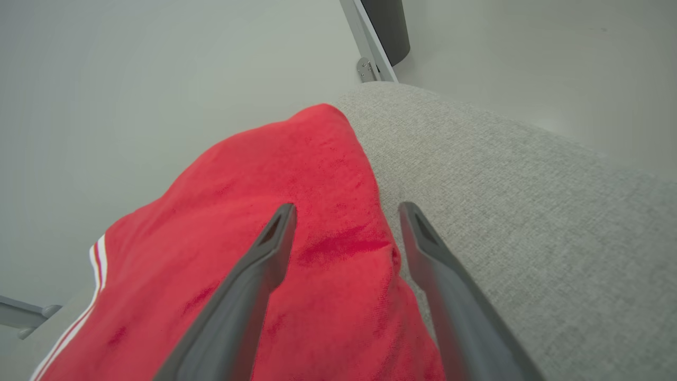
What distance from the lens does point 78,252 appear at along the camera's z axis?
525mm

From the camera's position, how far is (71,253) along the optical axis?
51.9cm

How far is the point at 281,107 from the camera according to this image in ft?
1.83
